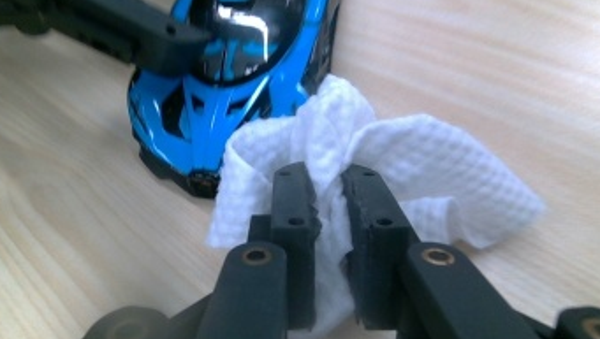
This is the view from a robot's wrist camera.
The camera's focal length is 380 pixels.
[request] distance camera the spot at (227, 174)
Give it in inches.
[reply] Approx. 3 inches
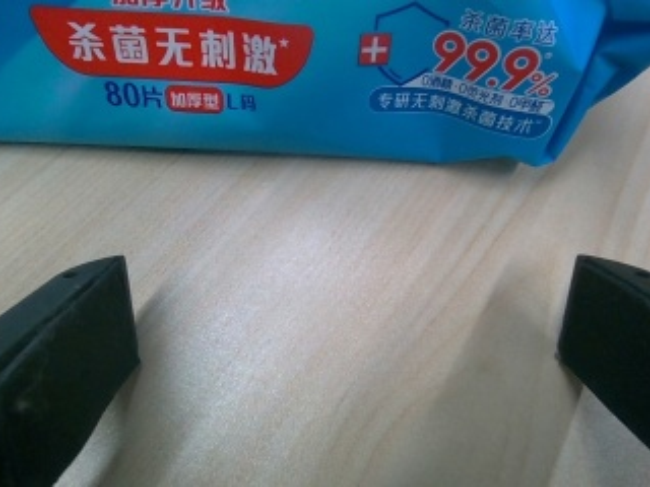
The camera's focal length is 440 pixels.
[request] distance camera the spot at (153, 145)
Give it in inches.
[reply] Approx. 4 inches
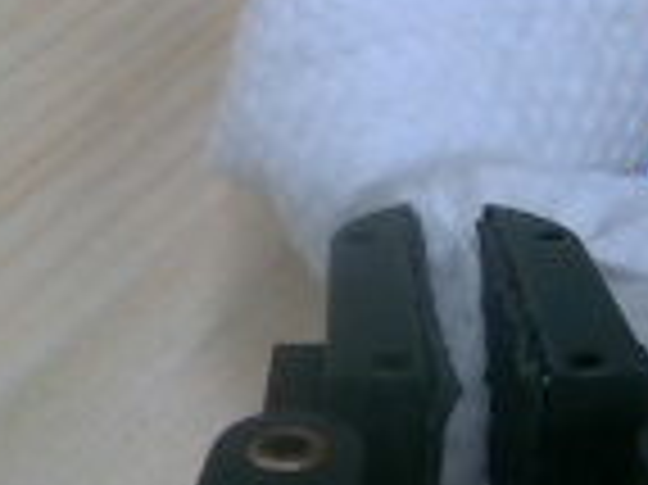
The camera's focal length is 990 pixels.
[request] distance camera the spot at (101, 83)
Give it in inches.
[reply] Approx. 7 inches
